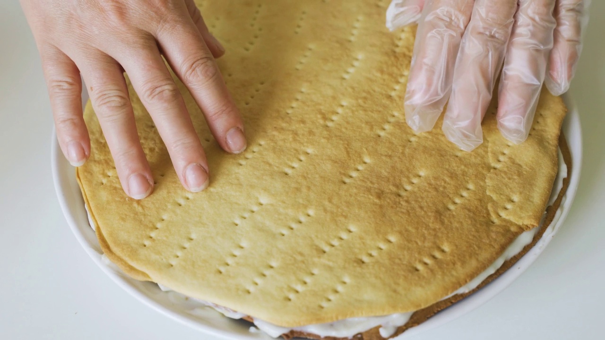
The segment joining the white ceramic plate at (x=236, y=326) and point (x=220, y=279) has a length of 1.0 in.
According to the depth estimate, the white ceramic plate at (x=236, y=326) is 14.3 in from the camera.
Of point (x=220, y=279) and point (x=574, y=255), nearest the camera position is point (x=220, y=279).
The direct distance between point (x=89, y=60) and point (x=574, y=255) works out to 11.9 in.
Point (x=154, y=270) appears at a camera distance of 14.4 in.
